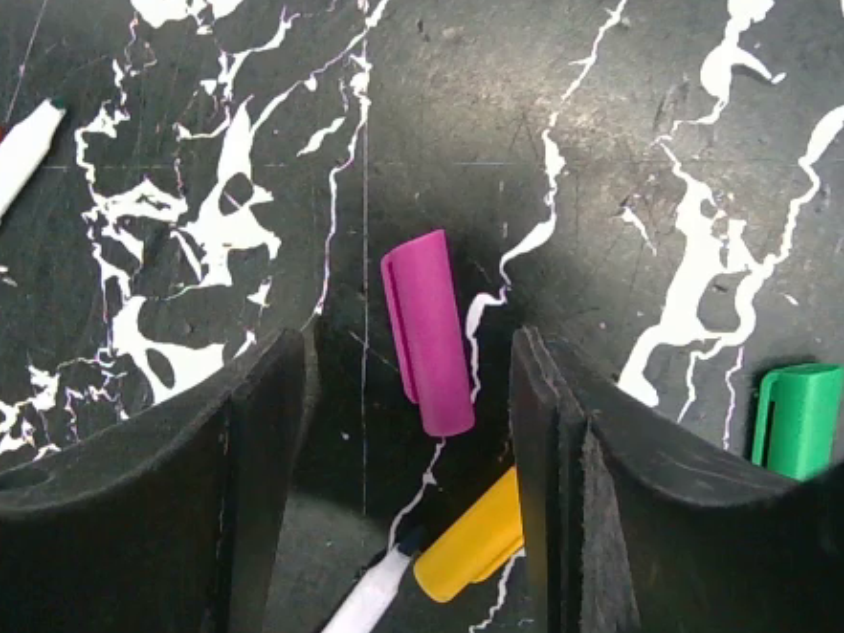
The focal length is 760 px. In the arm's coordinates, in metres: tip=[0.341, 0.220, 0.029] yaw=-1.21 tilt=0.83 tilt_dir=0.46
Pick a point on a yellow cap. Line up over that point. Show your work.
Yellow cap: at (487, 536)
Where the gripper would land: (409, 336)
Gap right in the image ~ 0.016 m
Gap up in the image ~ -0.042 m
Image right, in the arm's axes = (cos(yaw), sin(yaw)) = (cos(-1.21), sin(-1.21)) = (0.353, -0.936)
Image up, in the arm's axes = (-sin(yaw), cos(yaw)) = (0.936, 0.353)
Move = gap right * image right + gap up * image up = 0.016 * (0.353, -0.936) + (-0.042) * (0.936, 0.353) = (-0.034, -0.030) m
Goal = tip + move = (0.341, 0.220) + (-0.034, -0.030) = (0.307, 0.190) m
Length of the move = sqrt((-0.034)**2 + (-0.030)**2) = 0.045 m
Already lined up (within 0.02 m)? 0.045 >= 0.02, so no
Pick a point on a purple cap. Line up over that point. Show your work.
Purple cap: at (418, 278)
Where the gripper would land: (409, 336)
Gap right in the image ~ 0.001 m
Gap up in the image ~ 0.012 m
Image right, in the arm's axes = (cos(yaw), sin(yaw)) = (cos(-1.21), sin(-1.21)) = (0.353, -0.936)
Image up, in the arm's axes = (-sin(yaw), cos(yaw)) = (0.936, 0.353)
Move = gap right * image right + gap up * image up = 0.001 * (0.353, -0.936) + 0.012 * (0.936, 0.353) = (0.012, 0.003) m
Goal = tip + move = (0.341, 0.220) + (0.012, 0.003) = (0.353, 0.223) m
Length of the move = sqrt(0.012**2 + 0.003**2) = 0.012 m
Already lined up (within 0.02 m)? 0.012 < 0.02, so yes
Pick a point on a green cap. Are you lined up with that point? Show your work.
Green cap: at (800, 396)
Where the gripper would land: (409, 336)
Gap right in the image ~ 0.078 m
Gap up in the image ~ -0.011 m
Image right, in the arm's axes = (cos(yaw), sin(yaw)) = (cos(-1.21), sin(-1.21)) = (0.353, -0.936)
Image up, in the arm's axes = (-sin(yaw), cos(yaw)) = (0.936, 0.353)
Move = gap right * image right + gap up * image up = 0.078 * (0.353, -0.936) + (-0.011) * (0.936, 0.353) = (0.017, -0.077) m
Goal = tip + move = (0.341, 0.220) + (0.017, -0.077) = (0.358, 0.143) m
Length of the move = sqrt(0.017**2 + (-0.077)**2) = 0.079 m
Lined up (within 0.02 m)? 0.079 >= 0.02, so no
